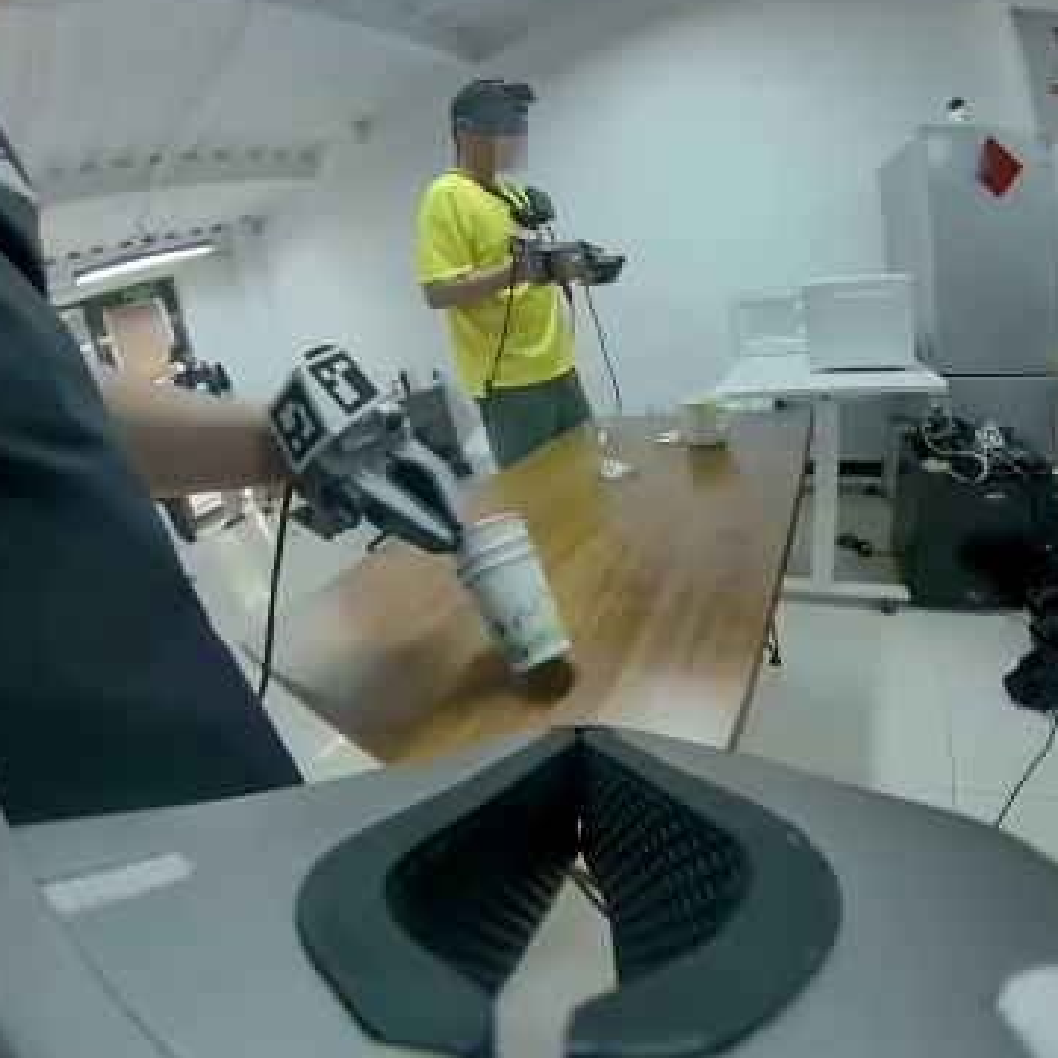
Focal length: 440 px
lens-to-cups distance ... 35.5 cm
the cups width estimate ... 6.4 cm
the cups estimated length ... 12.9 cm
